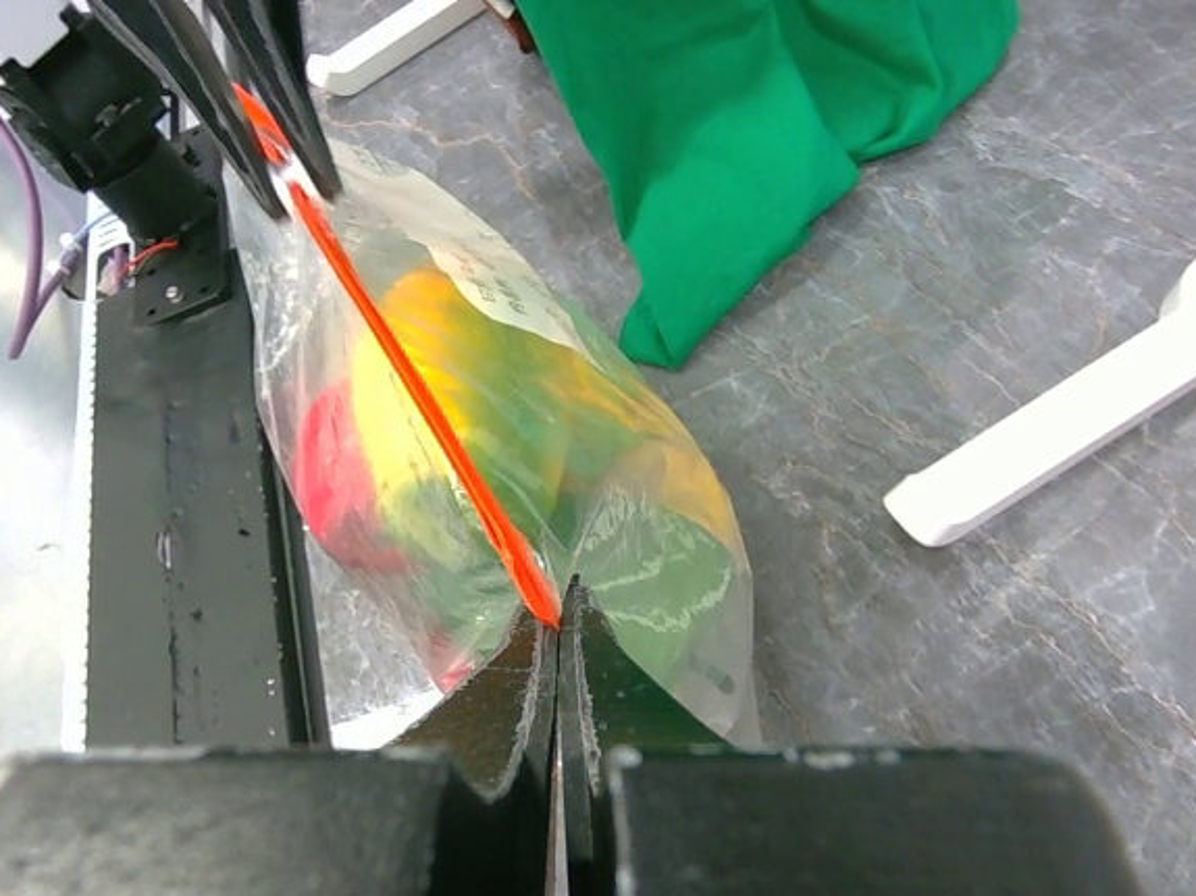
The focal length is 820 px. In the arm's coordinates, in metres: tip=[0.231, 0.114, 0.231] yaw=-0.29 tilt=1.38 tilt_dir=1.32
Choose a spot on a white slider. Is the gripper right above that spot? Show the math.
White slider: pixel (1188, 348)
Where the gripper would land: (683, 800)
Offset right in the image ≈ 0.235 m
Offset up in the image ≈ 0.170 m
Image right, in the arm's axes = (cos(yaw), sin(yaw)) = (cos(-0.29), sin(-0.29)) = (0.958, -0.286)
Image up, in the arm's axes = (-sin(yaw), cos(yaw)) = (0.286, 0.958)
Move = offset right × image right + offset up × image up = 0.235 × (0.958, -0.286) + 0.170 × (0.286, 0.958) = (0.274, 0.096) m
New position = tip + move = (0.231, 0.114) + (0.274, 0.096) = (0.505, 0.210) m
Distance to move = √(0.274² + 0.096²) = 0.290 m
Lined up (within 0.02 m)? 0.290 ≥ 0.02, so no
